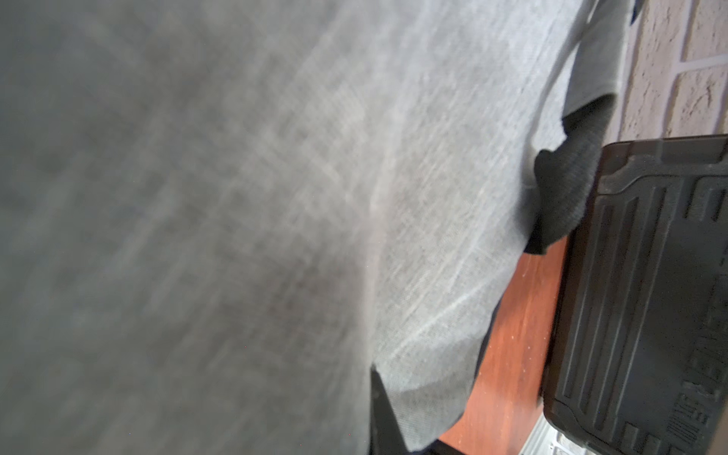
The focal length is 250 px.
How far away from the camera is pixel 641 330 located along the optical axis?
10.79 inches

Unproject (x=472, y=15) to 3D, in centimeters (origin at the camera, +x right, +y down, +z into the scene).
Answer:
(3.3, -6.0, 7.5)

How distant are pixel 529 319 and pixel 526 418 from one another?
0.556 feet

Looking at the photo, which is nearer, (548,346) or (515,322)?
(515,322)

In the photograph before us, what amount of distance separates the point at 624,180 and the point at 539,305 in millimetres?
156

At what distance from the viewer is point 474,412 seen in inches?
8.25

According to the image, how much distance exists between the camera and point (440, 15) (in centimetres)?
6.9

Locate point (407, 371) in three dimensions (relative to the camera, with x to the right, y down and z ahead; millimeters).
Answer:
(22, 62, 120)

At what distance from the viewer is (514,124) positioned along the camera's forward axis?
0.331 feet

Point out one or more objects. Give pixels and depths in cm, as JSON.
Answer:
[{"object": "case", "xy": [630, 294], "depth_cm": 27.8}]

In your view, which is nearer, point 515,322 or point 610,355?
point 515,322

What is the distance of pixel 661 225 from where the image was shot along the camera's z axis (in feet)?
0.843

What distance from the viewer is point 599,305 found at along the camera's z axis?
0.973 feet

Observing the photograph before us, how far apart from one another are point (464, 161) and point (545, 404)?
41.4 cm

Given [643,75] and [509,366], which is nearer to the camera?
[509,366]

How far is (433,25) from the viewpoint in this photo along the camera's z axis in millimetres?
69

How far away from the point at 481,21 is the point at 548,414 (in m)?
0.452

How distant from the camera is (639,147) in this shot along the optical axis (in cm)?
26.9
